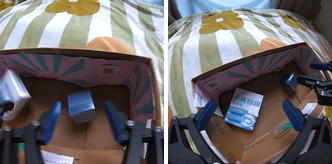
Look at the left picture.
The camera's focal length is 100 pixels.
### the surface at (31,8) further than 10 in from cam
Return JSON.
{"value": true}

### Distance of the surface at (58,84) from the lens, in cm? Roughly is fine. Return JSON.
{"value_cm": 22}

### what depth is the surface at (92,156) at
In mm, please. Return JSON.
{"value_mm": 130}

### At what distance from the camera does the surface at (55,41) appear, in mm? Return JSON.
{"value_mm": 258}

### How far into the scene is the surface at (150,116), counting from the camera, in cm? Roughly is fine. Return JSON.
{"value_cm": 10}

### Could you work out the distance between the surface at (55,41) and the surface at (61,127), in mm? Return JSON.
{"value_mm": 217}

